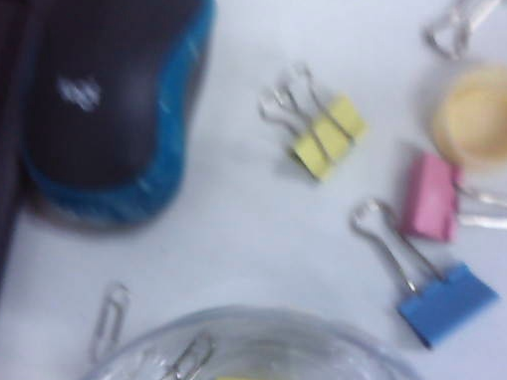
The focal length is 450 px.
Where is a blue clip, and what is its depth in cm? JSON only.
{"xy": [437, 308], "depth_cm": 14.1}
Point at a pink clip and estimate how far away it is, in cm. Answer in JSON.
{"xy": [431, 198], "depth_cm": 14.5}
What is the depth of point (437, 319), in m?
0.139
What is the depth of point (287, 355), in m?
0.149
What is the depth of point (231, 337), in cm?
15.2
